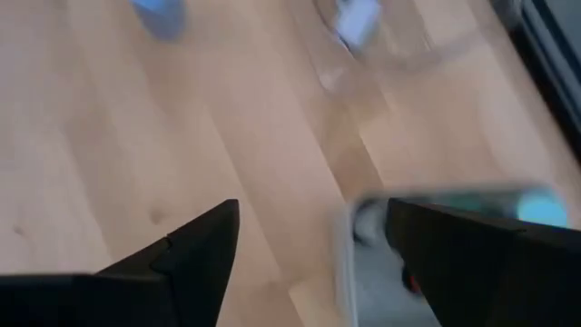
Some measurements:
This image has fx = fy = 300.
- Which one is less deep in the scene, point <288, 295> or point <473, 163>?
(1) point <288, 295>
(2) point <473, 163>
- (1) point <288, 295>
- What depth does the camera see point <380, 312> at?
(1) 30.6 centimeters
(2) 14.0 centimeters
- (1) 30.6 centimeters
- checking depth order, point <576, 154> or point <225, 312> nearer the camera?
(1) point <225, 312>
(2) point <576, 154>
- (1) point <225, 312>
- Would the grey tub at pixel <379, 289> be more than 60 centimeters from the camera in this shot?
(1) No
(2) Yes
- (1) No
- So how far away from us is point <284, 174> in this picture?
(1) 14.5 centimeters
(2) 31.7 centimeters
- (2) 31.7 centimeters
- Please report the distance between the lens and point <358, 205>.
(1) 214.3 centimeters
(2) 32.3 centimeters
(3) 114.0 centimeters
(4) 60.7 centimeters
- (2) 32.3 centimeters
